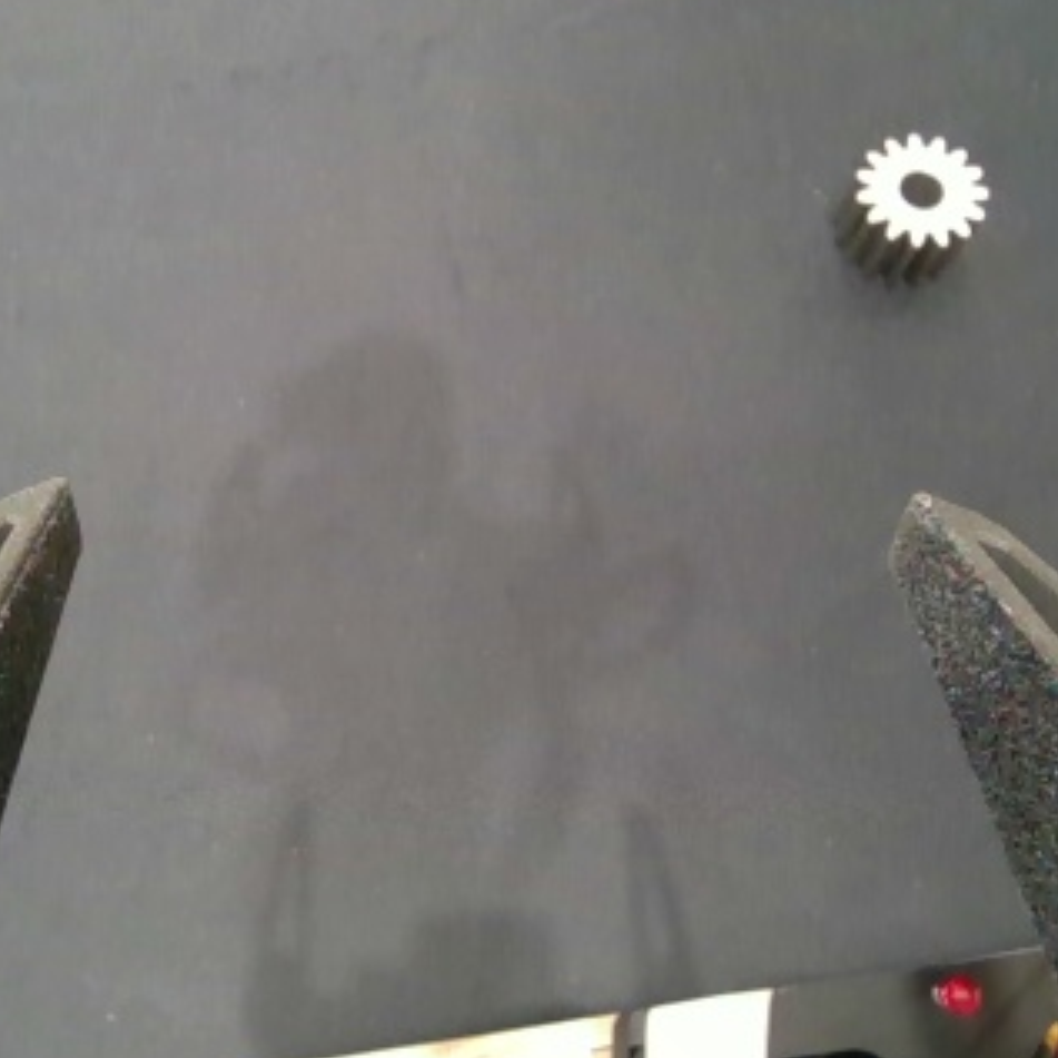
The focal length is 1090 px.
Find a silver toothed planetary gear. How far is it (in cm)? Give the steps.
Pixel: (912, 208)
Edges: (874, 273), (949, 147)
Size in the image = √((949 - 874)² + (273 - 147)²) = 147 px
True size ≈ 4.7 cm
Depth = focal length · true size / size in the image = 1090 · 4.7 / 147 = 34.9 cm
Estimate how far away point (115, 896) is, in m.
0.338
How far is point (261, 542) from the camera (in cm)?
36.6
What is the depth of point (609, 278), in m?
0.385
